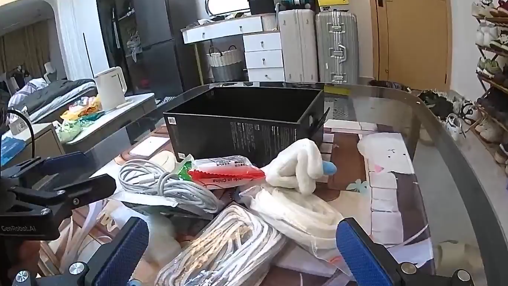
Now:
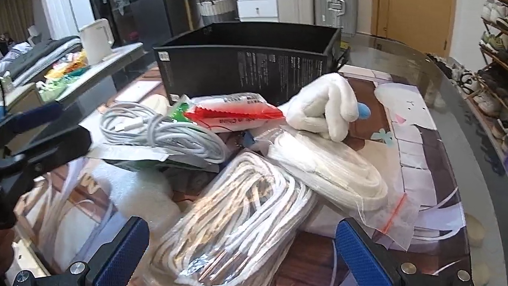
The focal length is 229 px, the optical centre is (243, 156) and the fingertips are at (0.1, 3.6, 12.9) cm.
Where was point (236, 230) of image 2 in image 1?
[222, 262]
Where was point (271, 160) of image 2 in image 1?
[252, 210]
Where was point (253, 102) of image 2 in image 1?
[240, 165]
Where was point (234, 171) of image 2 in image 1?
[222, 219]
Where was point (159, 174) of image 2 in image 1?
[166, 219]
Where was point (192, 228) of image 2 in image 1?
[189, 259]
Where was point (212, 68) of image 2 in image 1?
[210, 132]
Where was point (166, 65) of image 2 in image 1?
[173, 128]
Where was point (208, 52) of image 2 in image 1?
[207, 120]
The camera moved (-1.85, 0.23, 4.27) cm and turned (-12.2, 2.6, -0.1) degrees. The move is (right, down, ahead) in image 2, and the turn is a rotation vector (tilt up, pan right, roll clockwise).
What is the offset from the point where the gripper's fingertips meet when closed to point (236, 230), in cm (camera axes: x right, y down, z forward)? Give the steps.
Same point in image 1: (222, 262)
Lens distortion: too large to triangulate
Estimated depth ≈ 11.3 cm
Right of the camera ≈ -0.3 cm
Down from the camera ≈ 3.8 cm
From the fingertips = (right, down, depth) - fingertips = (-0.3, 3.8, 11.3) - (0.1, 3.6, 12.9) = (-0.4, 0.2, -1.6) cm
Between the fingers? yes
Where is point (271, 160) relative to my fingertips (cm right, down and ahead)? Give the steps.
Same point in image 1: (252, 210)
Lens distortion: small
Corrected for the turn = (252, 210) rotated by (12.2, -2.6, 0.1) degrees = (241, 160)
Disparity in x = 241 - 271 = -30 px
Pixels from centre = 241 - 243 = -2 px
Depth = (focal length * move right - pixels from centre * move ahead) / disparity = (229 * (-1.85) - (-2) * 4.27) / (-30) = (-423.65 - (-8.54)) / (-30) = -415.11 / (-30) = 13.8 cm
Right of the camera = (x - centre x) * depth / focal length = (271 - 243) * 13.8 / 229 = 1.7 cm
Down from the camera = (y - centre y) * depth / focal length = (160 - 156) * 13.8 / 229 = 0.2 cm
From the fingertips = (right, down, depth) - fingertips = (1.7, 0.2, 13.8) - (0.1, 3.6, 12.9) = (1.6, -3.4, 0.9) cm
Between the fingers? no
